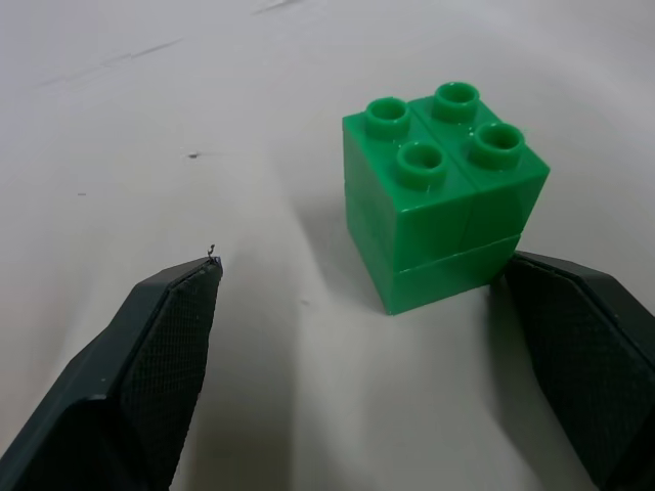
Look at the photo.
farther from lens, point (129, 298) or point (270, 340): point (270, 340)
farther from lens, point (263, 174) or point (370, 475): point (263, 174)
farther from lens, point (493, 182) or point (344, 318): point (344, 318)
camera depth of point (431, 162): 83 mm
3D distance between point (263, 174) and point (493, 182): 84 mm
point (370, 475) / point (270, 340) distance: 40 mm
